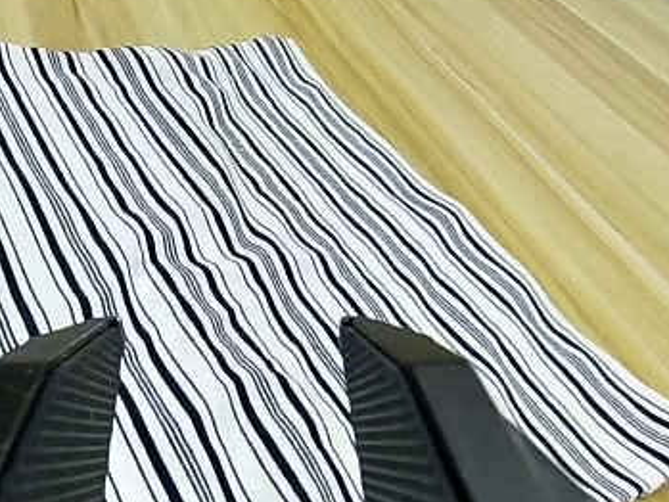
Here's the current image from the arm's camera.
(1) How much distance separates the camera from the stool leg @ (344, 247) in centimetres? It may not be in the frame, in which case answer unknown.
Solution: unknown
